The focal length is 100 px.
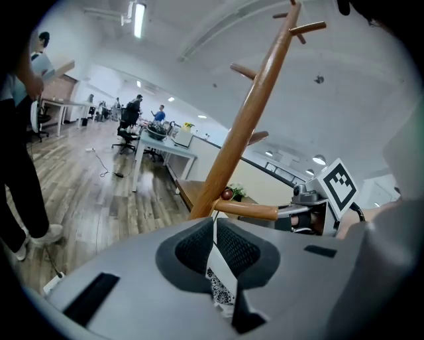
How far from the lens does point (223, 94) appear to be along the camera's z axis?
12.536 feet

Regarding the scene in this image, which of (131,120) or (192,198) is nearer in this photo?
(192,198)

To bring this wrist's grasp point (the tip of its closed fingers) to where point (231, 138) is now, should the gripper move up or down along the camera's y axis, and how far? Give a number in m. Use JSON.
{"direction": "up", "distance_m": 0.094}

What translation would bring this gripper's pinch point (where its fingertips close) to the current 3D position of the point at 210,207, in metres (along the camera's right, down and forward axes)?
(-0.013, 0.006, 0.038)

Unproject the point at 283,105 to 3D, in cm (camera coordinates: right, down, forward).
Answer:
(250.3, -225.2, 276.5)

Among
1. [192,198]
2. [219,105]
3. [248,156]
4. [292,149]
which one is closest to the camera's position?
[192,198]

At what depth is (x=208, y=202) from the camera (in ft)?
0.484

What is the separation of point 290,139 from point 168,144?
569.0 cm

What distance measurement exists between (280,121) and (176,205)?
4.920 meters

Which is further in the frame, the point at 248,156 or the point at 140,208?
the point at 248,156

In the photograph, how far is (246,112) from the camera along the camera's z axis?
118 mm

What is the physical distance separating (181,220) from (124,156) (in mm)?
1889

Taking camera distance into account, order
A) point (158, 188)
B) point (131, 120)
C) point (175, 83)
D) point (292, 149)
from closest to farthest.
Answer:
point (158, 188), point (131, 120), point (175, 83), point (292, 149)

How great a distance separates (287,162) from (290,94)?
14.791ft

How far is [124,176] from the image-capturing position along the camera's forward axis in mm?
1287

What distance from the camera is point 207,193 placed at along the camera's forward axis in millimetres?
144

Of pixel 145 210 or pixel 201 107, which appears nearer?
pixel 145 210

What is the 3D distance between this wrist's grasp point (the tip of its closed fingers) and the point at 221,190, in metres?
0.040

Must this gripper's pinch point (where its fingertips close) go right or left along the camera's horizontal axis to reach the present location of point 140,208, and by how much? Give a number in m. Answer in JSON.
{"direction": "left", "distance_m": 0.886}

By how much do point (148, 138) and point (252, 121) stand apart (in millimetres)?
1355

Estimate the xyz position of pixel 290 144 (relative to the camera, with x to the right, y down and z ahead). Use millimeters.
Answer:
(4413, -1430, 4868)

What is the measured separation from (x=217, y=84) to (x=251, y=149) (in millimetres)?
5219

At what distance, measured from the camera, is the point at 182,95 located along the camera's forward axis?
326.9 centimetres

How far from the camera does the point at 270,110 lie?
3.408 m

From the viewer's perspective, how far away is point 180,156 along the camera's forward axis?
1941 mm

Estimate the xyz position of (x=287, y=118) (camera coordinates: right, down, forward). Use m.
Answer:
(2.978, -2.029, 3.203)

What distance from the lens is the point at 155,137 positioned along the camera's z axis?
3.902ft
